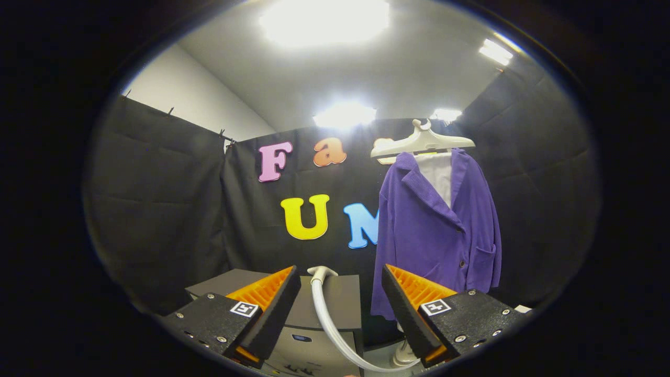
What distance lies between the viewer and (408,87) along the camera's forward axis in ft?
5.946

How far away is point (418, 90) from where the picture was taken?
186.1 cm

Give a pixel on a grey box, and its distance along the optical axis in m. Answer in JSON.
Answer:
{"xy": [335, 298], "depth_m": 0.375}

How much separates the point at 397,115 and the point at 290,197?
2689 mm

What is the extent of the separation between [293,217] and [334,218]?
0.246m

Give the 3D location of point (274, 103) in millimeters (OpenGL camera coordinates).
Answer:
(-942, 1509, -1997)

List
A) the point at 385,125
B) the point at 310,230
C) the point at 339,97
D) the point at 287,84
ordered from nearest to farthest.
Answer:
the point at 310,230
the point at 385,125
the point at 287,84
the point at 339,97

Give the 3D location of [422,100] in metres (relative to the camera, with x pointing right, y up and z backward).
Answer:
(1.332, 1.741, -2.123)

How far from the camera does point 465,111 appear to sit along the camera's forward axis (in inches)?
33.01

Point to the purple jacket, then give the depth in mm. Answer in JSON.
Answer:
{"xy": [437, 230], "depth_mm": 401}

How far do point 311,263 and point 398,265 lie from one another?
67.8 cm

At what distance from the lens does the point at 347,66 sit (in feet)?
4.664

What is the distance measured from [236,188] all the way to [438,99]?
303.7 centimetres

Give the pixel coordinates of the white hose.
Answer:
(327,319)

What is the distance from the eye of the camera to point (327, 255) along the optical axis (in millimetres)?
952

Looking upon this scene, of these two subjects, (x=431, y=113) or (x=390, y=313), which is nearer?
(x=390, y=313)

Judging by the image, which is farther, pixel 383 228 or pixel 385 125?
pixel 385 125

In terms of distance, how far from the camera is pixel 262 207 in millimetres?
1017

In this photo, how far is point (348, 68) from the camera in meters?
1.461

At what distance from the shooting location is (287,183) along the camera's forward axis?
3.467 ft
